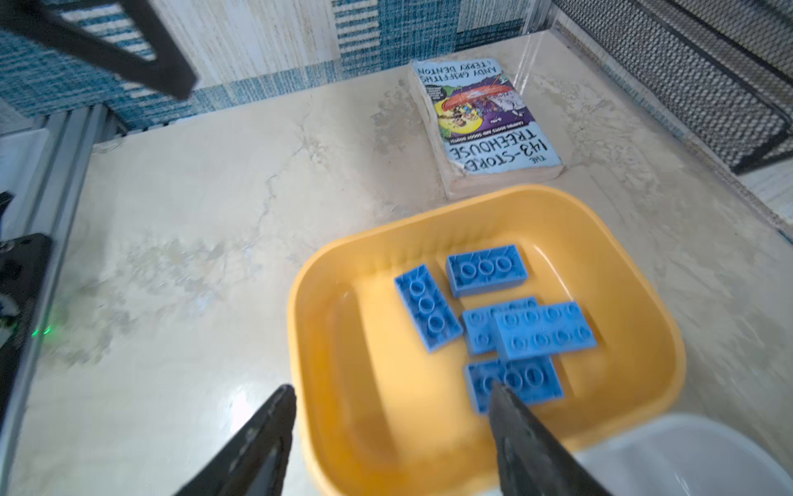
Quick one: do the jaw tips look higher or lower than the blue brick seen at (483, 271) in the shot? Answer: The jaw tips are lower in the shot.
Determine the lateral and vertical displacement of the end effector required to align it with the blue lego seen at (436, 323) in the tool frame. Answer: The sideways and vertical offset from the gripper's axis to the blue lego seen at (436, 323) is 39 mm to the right and 70 mm down.
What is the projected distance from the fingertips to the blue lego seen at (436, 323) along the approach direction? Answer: Something like 116 mm.
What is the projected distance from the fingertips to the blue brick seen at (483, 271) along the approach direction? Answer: Something like 154 mm.
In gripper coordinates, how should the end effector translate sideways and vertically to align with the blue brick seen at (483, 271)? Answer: Move 86 mm to the right and 48 mm down.
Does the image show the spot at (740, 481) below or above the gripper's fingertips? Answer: The spot at (740, 481) appears below the gripper's fingertips in the image.
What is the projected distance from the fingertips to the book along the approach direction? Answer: Something like 256 mm.
